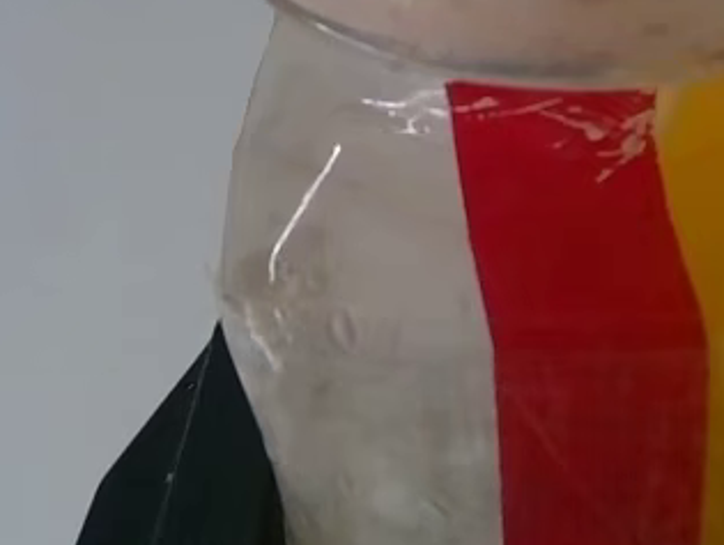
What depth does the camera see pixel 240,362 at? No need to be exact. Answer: 7 cm
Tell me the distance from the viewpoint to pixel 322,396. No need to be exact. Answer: 6 cm
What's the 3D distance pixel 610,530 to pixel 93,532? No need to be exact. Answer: 4 cm
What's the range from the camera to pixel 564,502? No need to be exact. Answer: 6 cm
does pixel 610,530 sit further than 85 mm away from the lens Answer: No
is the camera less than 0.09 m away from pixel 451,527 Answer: Yes
